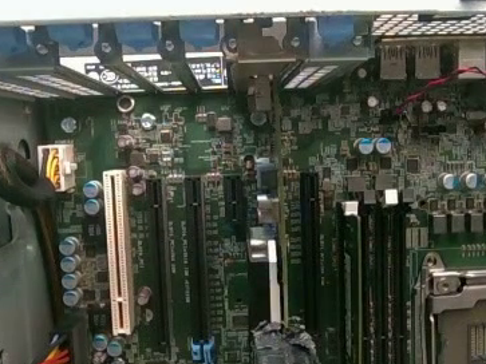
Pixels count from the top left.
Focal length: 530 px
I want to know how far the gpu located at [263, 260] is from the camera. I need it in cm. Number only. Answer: 21.6
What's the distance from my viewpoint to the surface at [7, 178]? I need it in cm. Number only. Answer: 21.8
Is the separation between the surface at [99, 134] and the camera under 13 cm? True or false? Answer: False.
